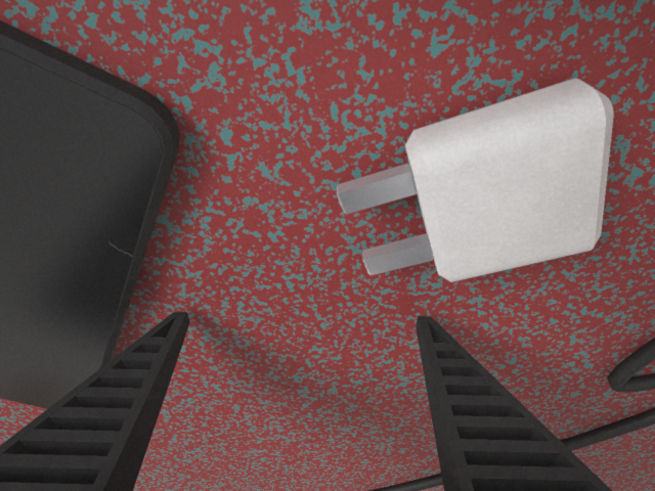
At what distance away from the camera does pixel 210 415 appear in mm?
182

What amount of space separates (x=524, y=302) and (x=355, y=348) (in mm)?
61

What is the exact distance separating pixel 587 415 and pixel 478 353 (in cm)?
7.7

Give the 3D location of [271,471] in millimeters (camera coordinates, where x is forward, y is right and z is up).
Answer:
(222, -32, -128)

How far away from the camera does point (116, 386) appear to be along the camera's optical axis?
11.1 centimetres

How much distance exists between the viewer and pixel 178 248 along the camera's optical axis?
117mm

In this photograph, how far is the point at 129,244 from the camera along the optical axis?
0.346 ft

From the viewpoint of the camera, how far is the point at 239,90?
0.286 feet

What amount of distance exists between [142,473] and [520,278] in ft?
0.760

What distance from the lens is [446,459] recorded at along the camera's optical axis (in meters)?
0.095

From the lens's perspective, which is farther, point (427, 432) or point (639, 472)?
point (639, 472)

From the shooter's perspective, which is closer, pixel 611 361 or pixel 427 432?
pixel 611 361

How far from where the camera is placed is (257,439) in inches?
7.74

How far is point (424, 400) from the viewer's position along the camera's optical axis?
171 millimetres

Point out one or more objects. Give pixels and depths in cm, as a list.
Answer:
- phone [71,212]: 9.9 cm
- plug [498,184]: 8.2 cm

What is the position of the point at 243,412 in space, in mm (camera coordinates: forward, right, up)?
(180, -39, -77)

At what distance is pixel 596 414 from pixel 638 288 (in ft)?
0.275
